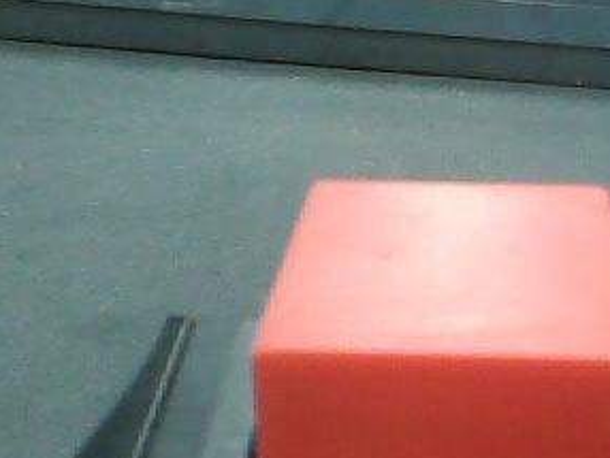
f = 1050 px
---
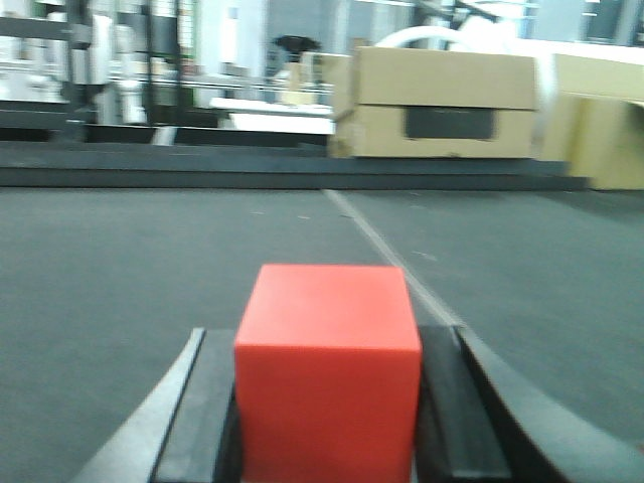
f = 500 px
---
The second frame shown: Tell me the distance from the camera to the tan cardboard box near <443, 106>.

Around 118.9 cm.

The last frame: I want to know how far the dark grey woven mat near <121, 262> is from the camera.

About 73.8 cm.

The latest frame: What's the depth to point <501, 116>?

117.8 cm.

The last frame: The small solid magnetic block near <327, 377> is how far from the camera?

The depth is 9.3 cm.

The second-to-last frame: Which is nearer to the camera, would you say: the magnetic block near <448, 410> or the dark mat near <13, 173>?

The magnetic block is nearer.

